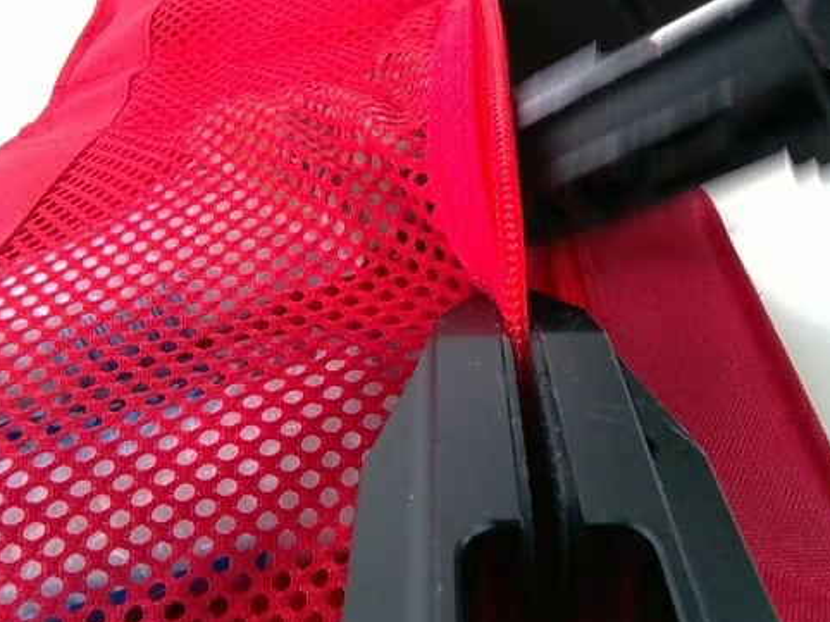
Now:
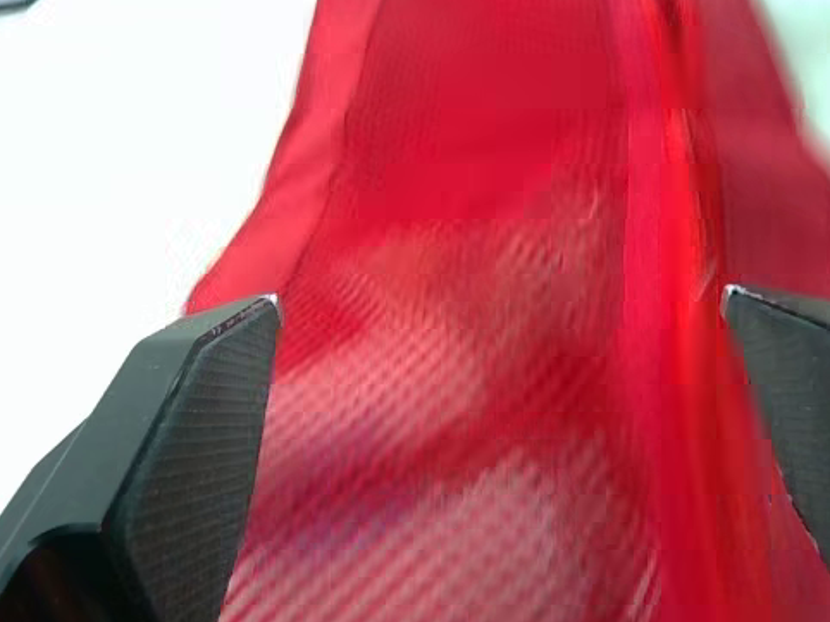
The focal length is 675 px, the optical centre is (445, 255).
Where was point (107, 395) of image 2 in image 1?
on the gripper
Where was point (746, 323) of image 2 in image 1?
on the gripper
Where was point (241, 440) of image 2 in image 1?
on the gripper
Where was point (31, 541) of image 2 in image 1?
on the gripper
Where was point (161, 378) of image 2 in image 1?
on the gripper
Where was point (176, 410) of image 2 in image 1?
on the gripper
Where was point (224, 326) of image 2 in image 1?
on the gripper
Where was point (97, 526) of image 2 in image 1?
on the gripper
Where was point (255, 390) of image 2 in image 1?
on the gripper
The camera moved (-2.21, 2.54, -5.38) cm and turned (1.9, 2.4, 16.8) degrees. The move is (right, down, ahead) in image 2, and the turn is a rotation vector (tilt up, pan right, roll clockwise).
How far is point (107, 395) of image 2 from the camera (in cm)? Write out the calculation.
Same point in image 1: it moves with the camera, so can't triangulate
Depth ≈ 6.7 cm
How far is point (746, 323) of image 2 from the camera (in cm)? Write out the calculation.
Same point in image 1: it moves with the camera, so can't triangulate
Depth ≈ 9.8 cm
